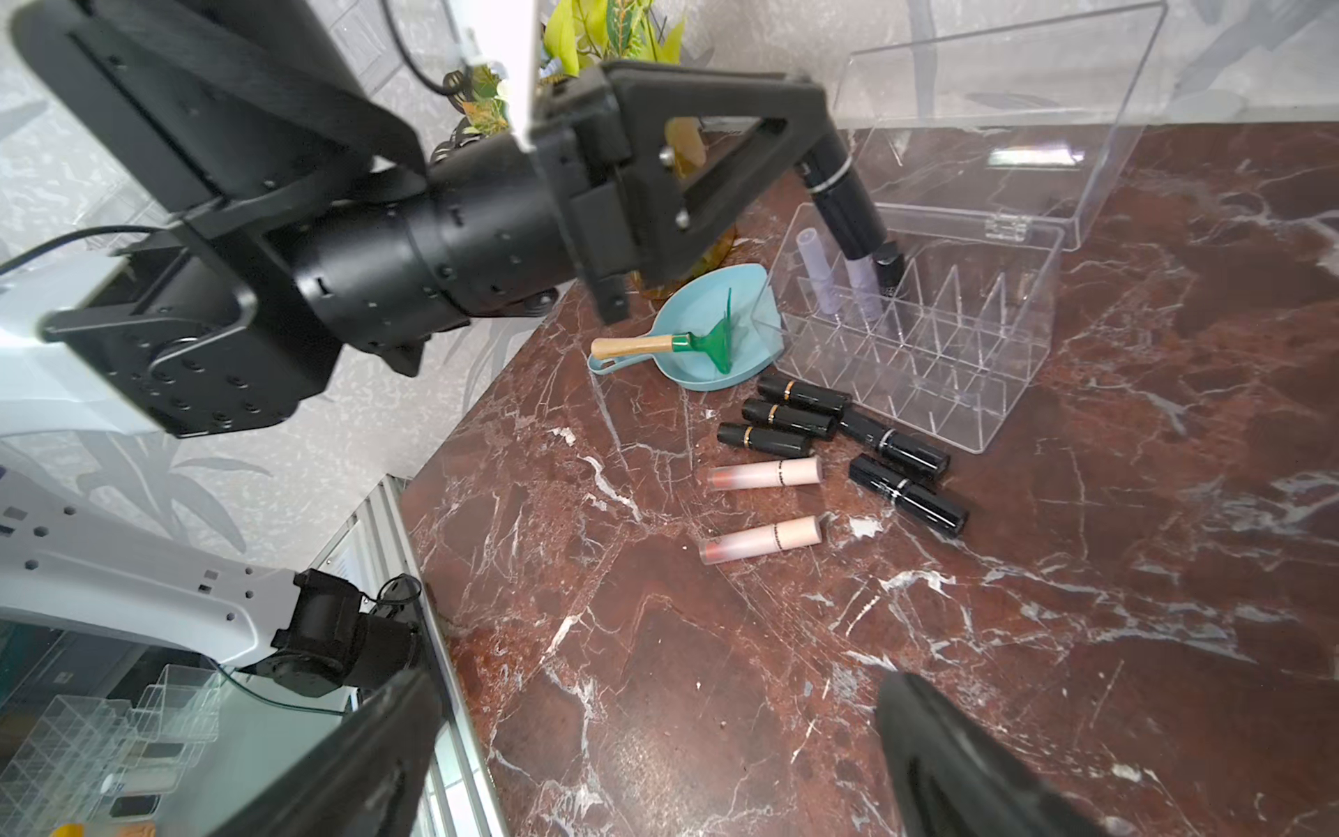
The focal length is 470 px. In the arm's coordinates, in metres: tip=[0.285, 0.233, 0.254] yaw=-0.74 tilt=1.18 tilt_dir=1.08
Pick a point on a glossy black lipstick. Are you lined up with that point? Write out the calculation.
Glossy black lipstick: pixel (849, 210)
Where the gripper would land if lowered vertically: (882, 763)
Error right in the picture ≈ 0.067 m (measured parallel to the ground, though from here the point appears left of the landing spot)
Error up in the picture ≈ 0.172 m
Picture right, in the arm's axes = (cos(yaw), sin(yaw)) = (cos(-0.74), sin(-0.74)) = (0.738, -0.674)
Picture up, in the arm's axes = (-sin(yaw), cos(yaw)) = (0.674, 0.738)
Move = error right × picture right + error up × picture up = 0.067 × (0.738, -0.674) + 0.172 × (0.674, 0.738) = (0.165, 0.082) m
New position = tip + move = (0.285, 0.233) + (0.165, 0.082) = (0.450, 0.315) m
Distance to move = √(0.165² + 0.082²) = 0.184 m
Lined up (within 0.02 m)? 0.184 ≥ 0.02, so no
